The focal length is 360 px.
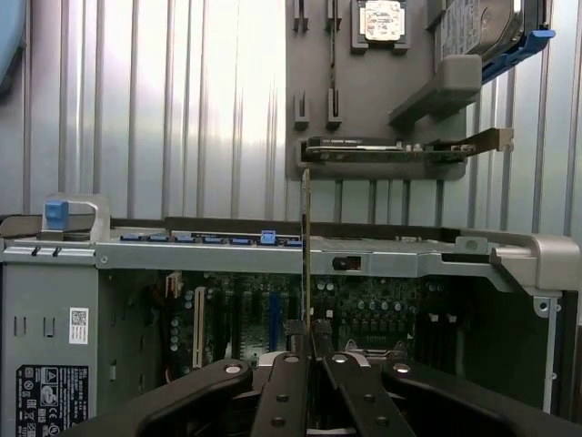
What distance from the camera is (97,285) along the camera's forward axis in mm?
249

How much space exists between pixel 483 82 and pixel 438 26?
0.098 metres

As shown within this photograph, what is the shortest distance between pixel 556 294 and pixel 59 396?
0.362 meters

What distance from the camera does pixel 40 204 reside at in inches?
15.84

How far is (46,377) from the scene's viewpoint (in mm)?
249

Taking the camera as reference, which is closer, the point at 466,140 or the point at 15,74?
the point at 466,140

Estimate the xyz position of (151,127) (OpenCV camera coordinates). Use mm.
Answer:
(-157, -109, 405)

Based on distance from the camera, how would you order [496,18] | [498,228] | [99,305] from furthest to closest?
[498,228], [496,18], [99,305]

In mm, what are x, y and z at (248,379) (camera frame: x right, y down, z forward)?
(-11, 43, 97)

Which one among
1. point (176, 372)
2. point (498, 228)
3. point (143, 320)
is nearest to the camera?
point (143, 320)

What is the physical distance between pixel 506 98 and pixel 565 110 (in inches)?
2.85

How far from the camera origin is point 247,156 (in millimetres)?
409

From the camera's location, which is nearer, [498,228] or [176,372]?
[176,372]

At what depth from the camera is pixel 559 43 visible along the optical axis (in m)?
0.418

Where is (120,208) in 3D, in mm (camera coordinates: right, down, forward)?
(-193, -16, 406)

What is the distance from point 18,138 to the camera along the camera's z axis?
15.76 inches

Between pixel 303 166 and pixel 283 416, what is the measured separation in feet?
1.019

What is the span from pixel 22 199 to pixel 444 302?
0.491 metres

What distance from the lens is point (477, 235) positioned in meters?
0.334

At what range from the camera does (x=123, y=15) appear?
402mm

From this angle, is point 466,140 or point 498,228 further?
point 498,228

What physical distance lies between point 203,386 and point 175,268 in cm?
16.5

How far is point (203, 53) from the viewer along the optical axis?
405 mm
